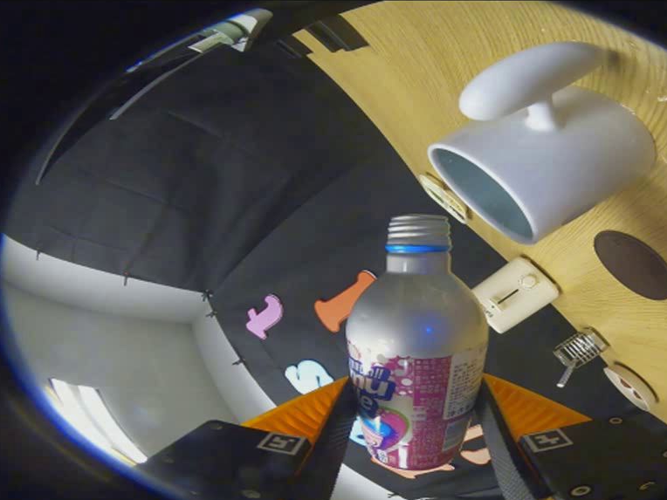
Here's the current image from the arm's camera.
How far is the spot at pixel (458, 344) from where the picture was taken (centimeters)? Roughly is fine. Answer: I'd say 9 centimeters.
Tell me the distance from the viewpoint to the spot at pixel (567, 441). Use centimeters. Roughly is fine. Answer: Somewhere near 4 centimeters.
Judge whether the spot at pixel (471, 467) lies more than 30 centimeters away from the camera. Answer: Yes
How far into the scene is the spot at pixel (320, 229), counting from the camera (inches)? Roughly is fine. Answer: About 35 inches from the camera.
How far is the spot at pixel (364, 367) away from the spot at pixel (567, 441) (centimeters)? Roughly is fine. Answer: About 8 centimeters.
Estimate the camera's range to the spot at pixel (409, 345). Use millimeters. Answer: Maybe 92 millimeters.
